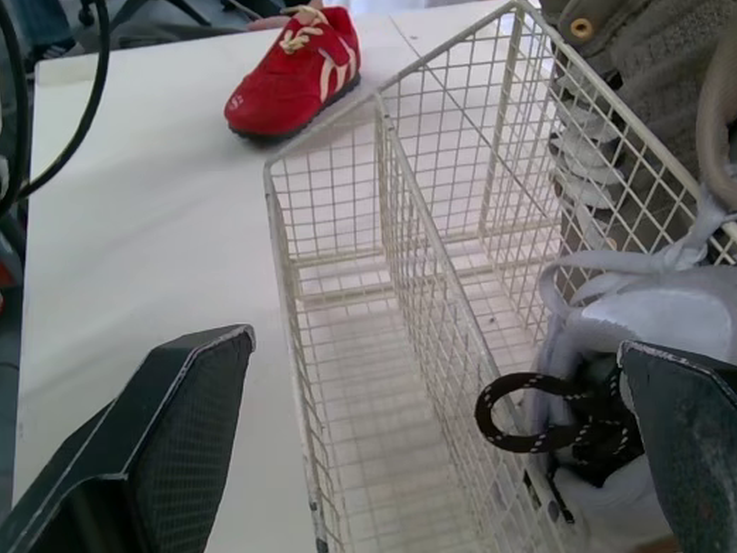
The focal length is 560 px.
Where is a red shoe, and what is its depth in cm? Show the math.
Pixel: (311, 67)
Edge pixels: (267, 54), (334, 101)
Apparent size = √((334 - 267)² + (101 - 54)²) = 82 px
True size ≈ 7.0 cm
Distance from the camera = focal length · true size / apparent size = 560 · 7.0 / 82 = 47.8 cm
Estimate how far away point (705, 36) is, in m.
0.194
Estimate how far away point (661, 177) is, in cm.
20.1
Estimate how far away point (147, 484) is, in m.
0.062
